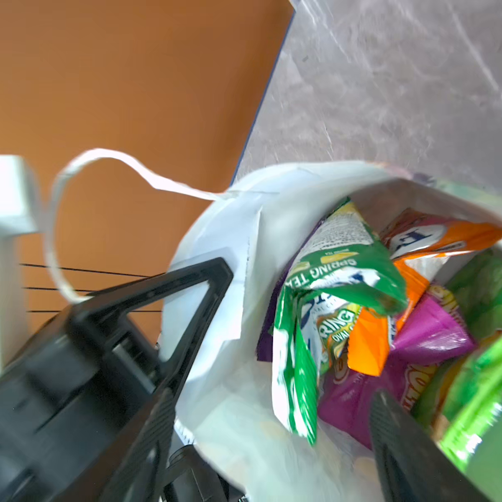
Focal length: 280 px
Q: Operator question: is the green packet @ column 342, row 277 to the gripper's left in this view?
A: No
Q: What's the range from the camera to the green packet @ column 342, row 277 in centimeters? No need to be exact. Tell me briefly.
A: The green packet @ column 342, row 277 appears at a camera distance of 15cm.
